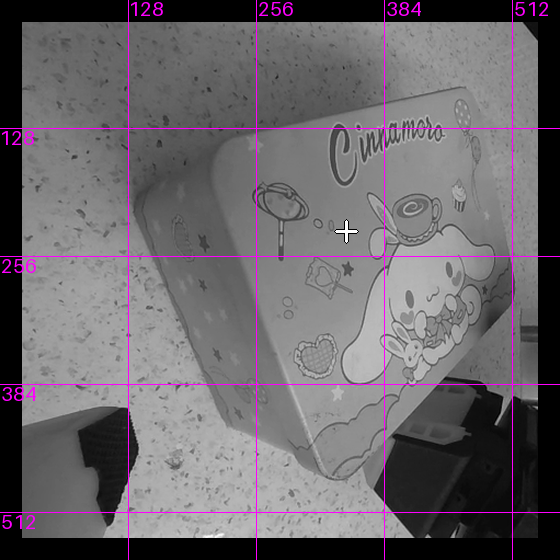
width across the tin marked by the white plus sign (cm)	12.8
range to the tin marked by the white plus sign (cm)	16.3
